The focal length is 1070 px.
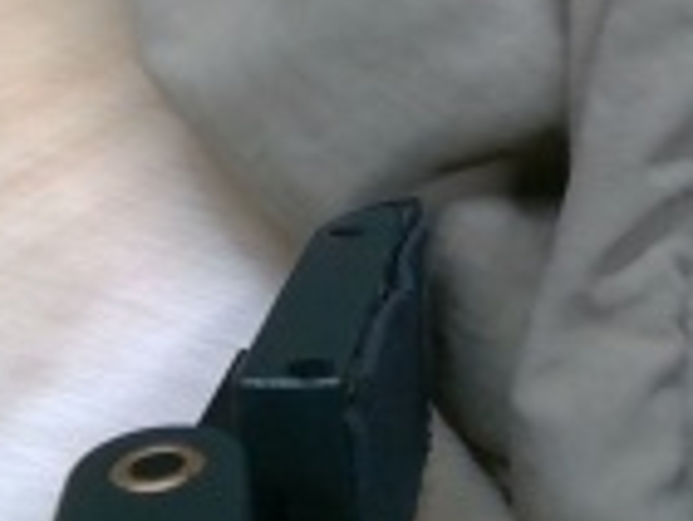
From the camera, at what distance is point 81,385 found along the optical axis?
0.133m

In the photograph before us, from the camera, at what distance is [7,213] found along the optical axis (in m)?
0.142

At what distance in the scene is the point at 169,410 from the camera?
0.125 m

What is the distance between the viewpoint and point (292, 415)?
7.6 centimetres

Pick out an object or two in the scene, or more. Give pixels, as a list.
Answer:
- fabric (680, 253)

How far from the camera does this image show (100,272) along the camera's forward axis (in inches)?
5.45

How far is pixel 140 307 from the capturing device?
13.4 centimetres

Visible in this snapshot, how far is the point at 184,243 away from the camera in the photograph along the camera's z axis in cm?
12.4
